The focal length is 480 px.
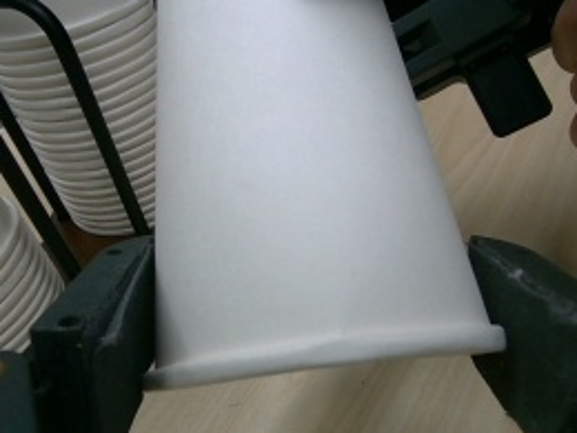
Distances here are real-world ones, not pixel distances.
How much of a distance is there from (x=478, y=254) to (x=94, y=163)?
17.3cm

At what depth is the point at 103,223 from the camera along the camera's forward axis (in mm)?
230

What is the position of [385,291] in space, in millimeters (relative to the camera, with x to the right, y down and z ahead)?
(12, 10, 62)

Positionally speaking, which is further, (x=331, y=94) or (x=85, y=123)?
(x=85, y=123)

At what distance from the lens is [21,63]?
0.593 ft

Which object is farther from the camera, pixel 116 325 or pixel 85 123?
pixel 85 123

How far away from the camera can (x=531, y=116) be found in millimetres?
147

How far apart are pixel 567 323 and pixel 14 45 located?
0.19 m

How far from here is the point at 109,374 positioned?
6.4 centimetres

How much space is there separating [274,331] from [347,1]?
5.7cm

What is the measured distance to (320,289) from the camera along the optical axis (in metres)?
0.06

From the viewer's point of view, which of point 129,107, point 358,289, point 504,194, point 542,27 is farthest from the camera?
point 504,194

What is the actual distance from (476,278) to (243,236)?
4.3 centimetres

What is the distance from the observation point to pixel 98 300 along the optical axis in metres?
0.07

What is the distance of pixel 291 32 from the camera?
78 mm

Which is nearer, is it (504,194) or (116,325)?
(116,325)

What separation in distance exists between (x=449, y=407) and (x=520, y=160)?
6.04 inches

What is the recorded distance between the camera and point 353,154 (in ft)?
0.23

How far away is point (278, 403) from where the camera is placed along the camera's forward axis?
6.69 inches

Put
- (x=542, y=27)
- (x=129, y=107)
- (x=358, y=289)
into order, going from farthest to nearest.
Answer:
(x=129, y=107)
(x=542, y=27)
(x=358, y=289)

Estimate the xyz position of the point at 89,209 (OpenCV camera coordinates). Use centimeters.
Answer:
(-9.4, -0.3, 22.5)

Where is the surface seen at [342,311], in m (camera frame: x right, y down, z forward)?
(0.007, 0.012, 0.060)
